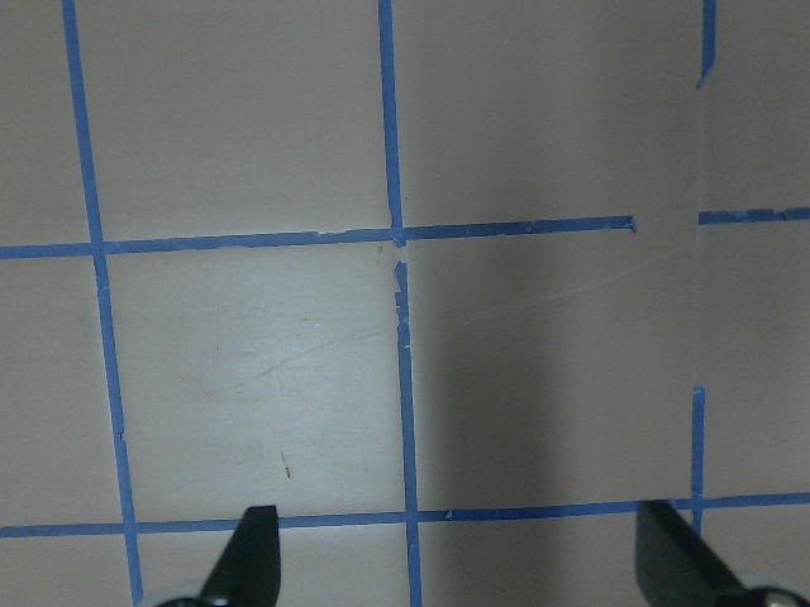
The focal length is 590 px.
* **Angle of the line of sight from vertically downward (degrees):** 8
